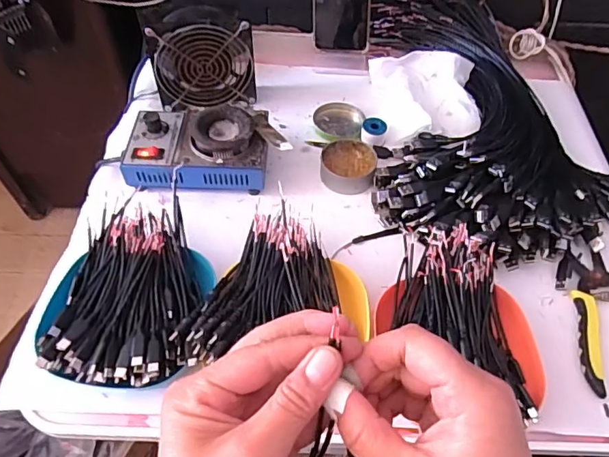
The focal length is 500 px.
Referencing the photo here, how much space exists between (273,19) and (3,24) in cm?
38.0

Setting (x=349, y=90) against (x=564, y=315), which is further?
(x=349, y=90)

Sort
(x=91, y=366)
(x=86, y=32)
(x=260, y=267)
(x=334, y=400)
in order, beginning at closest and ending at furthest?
(x=334, y=400), (x=91, y=366), (x=260, y=267), (x=86, y=32)

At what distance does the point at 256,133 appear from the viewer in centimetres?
55.5

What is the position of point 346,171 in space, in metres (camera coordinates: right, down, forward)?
(0.048, -0.065, 0.574)

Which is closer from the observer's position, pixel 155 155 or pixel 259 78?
pixel 155 155

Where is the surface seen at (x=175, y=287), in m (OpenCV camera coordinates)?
(-0.114, 0.052, 0.454)

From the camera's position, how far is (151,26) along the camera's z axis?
56.9cm

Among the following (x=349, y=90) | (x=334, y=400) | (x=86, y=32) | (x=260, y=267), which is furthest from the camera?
(x=86, y=32)

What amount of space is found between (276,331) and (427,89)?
49.2cm

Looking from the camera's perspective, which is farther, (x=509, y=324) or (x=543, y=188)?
(x=543, y=188)

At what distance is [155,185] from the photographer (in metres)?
0.55

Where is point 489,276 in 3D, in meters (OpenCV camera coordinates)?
(0.170, 0.044, 0.454)

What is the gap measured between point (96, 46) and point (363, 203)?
570mm

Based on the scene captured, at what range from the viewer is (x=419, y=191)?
52.1 centimetres

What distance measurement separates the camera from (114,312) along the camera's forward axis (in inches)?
16.93

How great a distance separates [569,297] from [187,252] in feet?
1.21

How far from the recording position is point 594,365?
0.43 meters

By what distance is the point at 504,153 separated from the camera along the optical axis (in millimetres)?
556

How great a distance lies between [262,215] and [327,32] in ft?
1.12

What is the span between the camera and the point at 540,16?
2.290ft

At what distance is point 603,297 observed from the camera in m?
0.48

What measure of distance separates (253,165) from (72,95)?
53.9 cm
